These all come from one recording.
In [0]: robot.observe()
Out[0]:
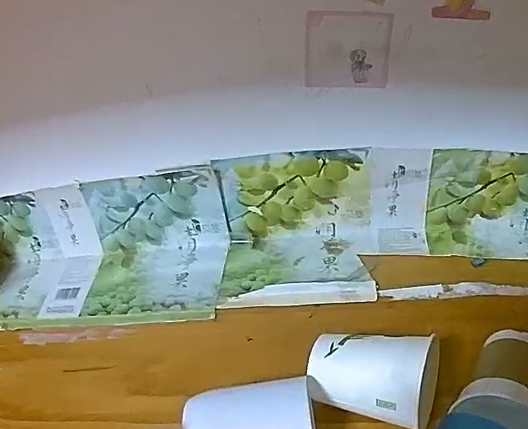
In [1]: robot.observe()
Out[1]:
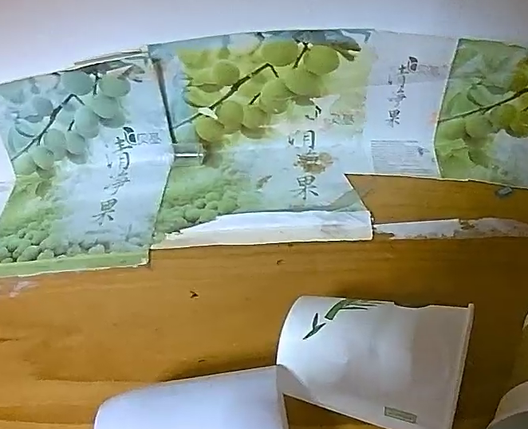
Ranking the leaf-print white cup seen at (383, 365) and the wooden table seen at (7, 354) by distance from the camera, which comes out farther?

the wooden table

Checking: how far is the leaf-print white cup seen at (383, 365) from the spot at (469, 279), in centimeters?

approx. 12.8 centimetres

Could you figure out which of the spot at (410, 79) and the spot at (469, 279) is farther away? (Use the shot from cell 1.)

the spot at (410, 79)

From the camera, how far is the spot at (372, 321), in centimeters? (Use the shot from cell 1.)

approx. 21.1 centimetres

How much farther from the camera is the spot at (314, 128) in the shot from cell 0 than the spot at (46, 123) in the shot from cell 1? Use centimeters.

7.7 centimetres

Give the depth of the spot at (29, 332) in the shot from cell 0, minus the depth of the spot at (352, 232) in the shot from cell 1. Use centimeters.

15.2 centimetres

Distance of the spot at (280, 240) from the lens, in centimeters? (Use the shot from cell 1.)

approx. 32.6 centimetres

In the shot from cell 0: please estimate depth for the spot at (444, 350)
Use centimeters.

approx. 37.9 centimetres

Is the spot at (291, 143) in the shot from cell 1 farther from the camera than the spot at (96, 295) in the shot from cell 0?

nope

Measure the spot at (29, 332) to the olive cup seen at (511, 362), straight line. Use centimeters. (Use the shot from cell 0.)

approx. 46.5 centimetres

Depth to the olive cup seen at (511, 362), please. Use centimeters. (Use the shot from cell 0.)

approx. 29.1 centimetres

